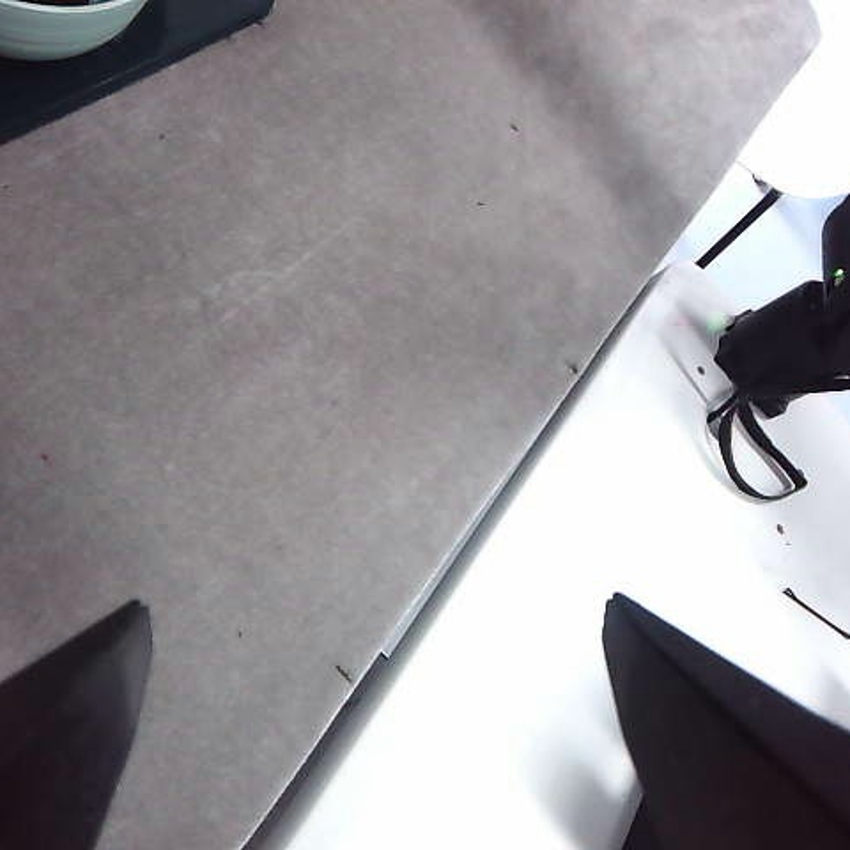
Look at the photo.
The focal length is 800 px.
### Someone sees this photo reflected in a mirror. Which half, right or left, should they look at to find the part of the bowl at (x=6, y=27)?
Right

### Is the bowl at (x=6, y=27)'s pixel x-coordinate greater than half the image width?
No

